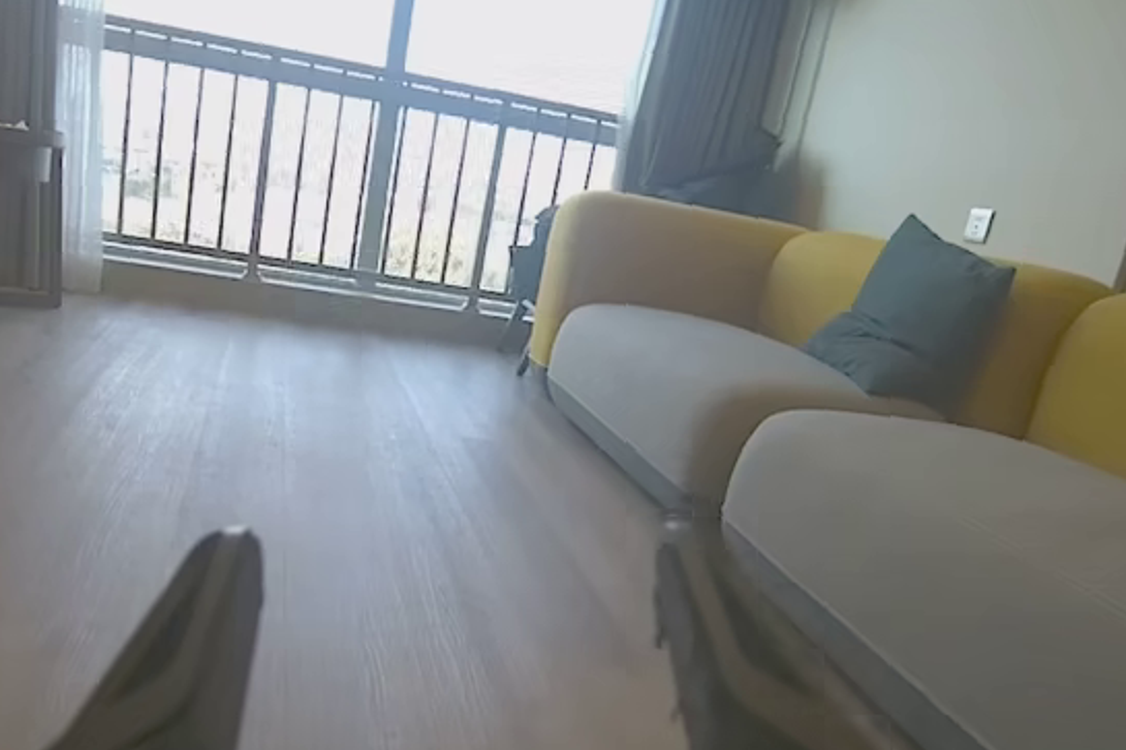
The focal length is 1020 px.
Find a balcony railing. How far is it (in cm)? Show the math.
Pixel: (315, 164)
Endpoints: (326, 273), (367, 67)
Apparent span = √((367 - 326)² + (273 - 67)²) = 210 px
Physical span ≈ 71.6 cm
Distance = focal length · physical span / apparent span = 1020 · 71.6 / 210 = 347.8 cm
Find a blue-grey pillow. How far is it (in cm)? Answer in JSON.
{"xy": [912, 335], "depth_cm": 201.1}
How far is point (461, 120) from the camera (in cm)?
355.3
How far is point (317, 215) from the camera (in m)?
3.549
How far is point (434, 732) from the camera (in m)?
1.178
